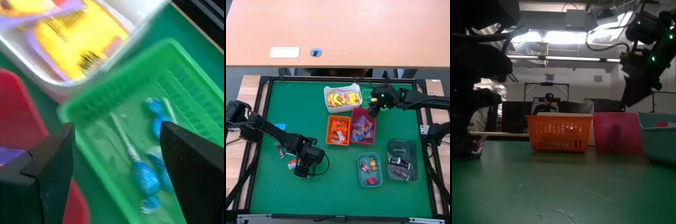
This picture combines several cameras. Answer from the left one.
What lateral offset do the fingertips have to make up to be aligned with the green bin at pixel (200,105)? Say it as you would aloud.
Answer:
right eight centimetres
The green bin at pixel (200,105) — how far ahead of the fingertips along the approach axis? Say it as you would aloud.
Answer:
eight centimetres
